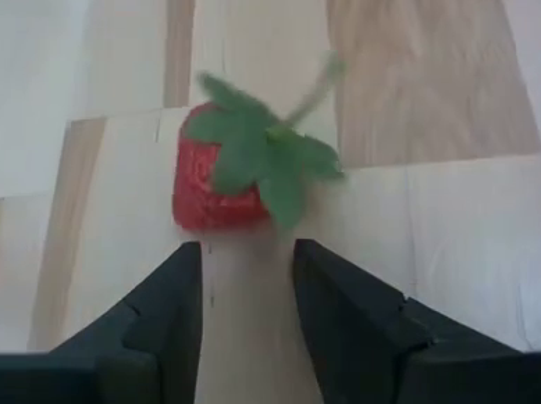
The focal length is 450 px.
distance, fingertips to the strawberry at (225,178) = 20 mm
